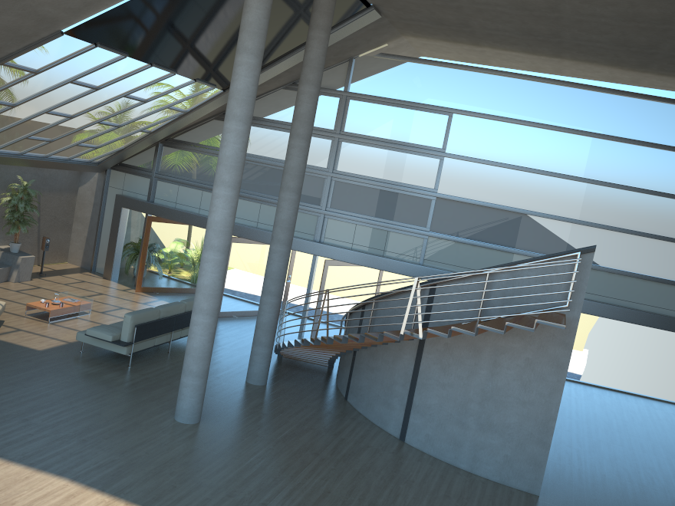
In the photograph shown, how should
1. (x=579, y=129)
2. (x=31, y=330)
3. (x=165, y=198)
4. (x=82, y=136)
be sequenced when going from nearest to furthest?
1. (x=31, y=330)
2. (x=579, y=129)
3. (x=82, y=136)
4. (x=165, y=198)

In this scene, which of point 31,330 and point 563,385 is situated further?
point 31,330

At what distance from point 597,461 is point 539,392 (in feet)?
9.41

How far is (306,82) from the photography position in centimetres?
1147

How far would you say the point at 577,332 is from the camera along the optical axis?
23.7m

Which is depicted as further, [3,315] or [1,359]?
[3,315]

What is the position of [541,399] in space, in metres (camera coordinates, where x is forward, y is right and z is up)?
(9.55, 2.88, -2.07)

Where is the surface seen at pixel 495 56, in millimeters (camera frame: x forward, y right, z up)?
(15026, 3532, 4387)

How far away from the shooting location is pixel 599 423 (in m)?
13.6

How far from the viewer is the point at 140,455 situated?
8.70 meters

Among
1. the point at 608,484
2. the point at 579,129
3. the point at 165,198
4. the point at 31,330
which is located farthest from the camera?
the point at 165,198

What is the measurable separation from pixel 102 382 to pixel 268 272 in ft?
10.5

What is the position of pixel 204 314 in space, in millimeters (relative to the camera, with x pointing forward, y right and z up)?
(9710, -1887, -875)

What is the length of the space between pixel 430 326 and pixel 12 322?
8.06m

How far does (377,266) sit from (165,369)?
209 inches

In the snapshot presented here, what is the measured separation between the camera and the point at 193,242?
1818 cm

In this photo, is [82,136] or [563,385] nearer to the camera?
[563,385]

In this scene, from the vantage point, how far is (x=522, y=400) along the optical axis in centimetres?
964

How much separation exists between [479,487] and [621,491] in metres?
2.49

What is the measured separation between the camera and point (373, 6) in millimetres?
12555

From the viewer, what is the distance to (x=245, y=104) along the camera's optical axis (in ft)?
30.7

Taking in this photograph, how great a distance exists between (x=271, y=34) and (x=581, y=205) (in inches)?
290

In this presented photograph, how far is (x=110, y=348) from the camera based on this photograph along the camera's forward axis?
11.9 m
